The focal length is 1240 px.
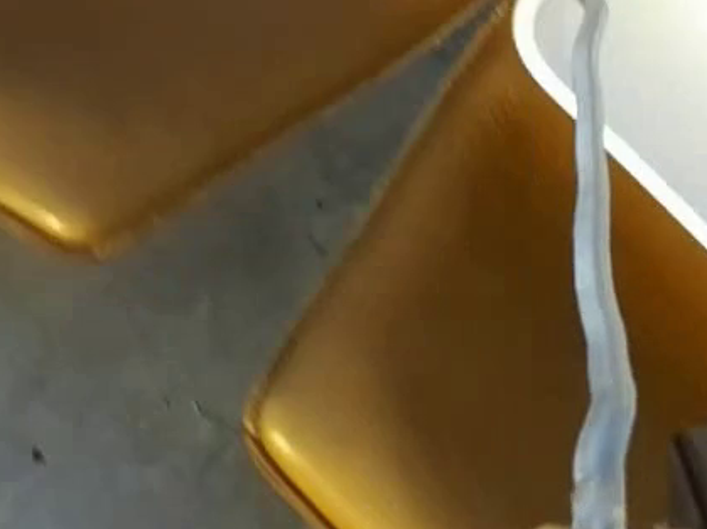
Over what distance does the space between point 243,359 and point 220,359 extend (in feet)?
0.041

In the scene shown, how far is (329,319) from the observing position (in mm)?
464

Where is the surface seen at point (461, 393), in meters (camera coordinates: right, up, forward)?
(0.042, -0.050, 0.480)

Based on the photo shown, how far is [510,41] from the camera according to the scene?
0.544m

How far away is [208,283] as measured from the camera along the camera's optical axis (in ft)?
2.027

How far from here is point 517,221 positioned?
1.747 ft

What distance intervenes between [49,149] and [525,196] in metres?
0.211

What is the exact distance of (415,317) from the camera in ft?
1.577

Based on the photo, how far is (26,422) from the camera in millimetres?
518

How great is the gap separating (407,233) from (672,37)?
5.62 inches

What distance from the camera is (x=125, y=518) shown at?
0.515 metres

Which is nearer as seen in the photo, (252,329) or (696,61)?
(696,61)

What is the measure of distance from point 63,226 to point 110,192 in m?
0.019

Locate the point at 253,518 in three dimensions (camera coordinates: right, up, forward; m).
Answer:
(-0.043, -0.112, 0.550)

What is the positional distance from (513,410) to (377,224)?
0.093 metres

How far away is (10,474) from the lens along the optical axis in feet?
1.639

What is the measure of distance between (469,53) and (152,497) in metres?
0.235

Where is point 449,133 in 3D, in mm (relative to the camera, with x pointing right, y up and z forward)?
(42, 56, 540)

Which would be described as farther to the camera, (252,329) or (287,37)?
(252,329)

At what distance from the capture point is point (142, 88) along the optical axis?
1.469ft
